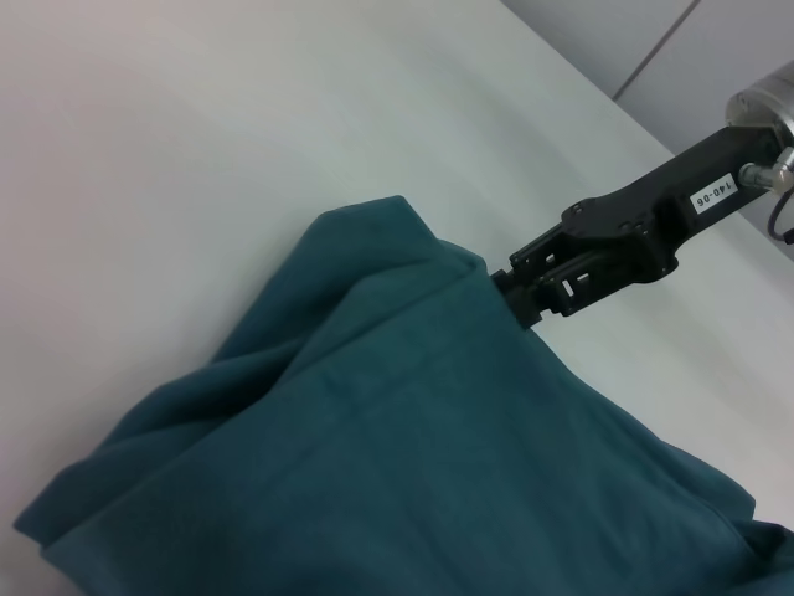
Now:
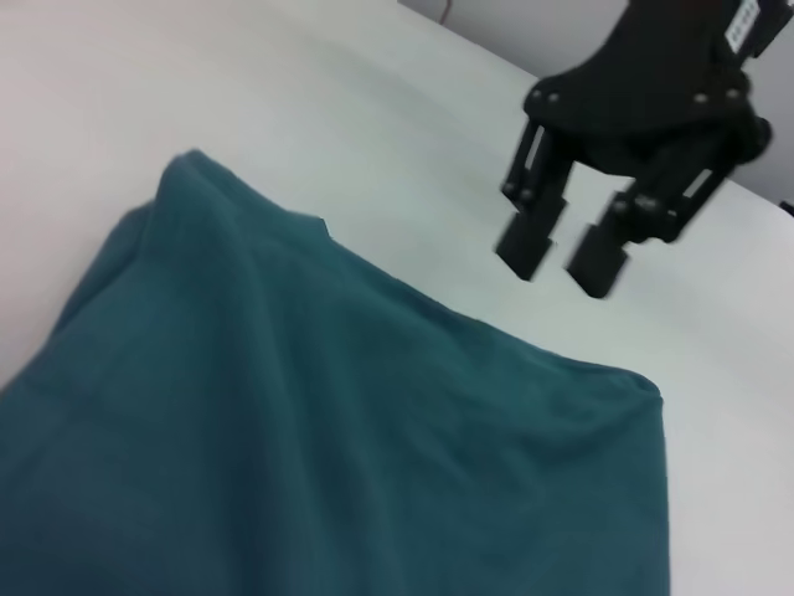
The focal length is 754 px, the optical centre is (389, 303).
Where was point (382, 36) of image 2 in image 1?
[562, 94]
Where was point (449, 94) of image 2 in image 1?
[613, 163]
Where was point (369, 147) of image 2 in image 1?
[533, 188]
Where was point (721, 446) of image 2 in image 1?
out of view
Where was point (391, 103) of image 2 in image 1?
[559, 156]
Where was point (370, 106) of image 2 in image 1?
[541, 152]
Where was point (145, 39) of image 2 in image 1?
[361, 40]
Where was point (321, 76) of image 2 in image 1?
[503, 114]
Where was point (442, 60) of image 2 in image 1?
[611, 130]
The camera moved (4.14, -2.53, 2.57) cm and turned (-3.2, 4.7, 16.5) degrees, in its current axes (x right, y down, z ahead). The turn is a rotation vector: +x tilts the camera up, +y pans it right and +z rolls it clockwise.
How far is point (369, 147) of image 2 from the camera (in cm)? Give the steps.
In image 1: (533, 188)
Lens distortion: small
Corrected for the turn = (533, 188) rotated by (3.2, -4.7, -16.5) degrees = (427, 119)
Disparity in x = 427 - 369 = 58 px
Pixels from centre = 427 - 389 = 38 px
Depth = (focal length * move right - pixels from centre * move ahead) / disparity = (754 * 4.14 - 38 * 2.57) / 58 = (3121.56 - 97.66) / 58 = 3023.9 / 58 = 52.1 cm
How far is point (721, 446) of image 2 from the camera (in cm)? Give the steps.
In image 1: out of view, so can't triangulate
Depth ~ 40.9 cm
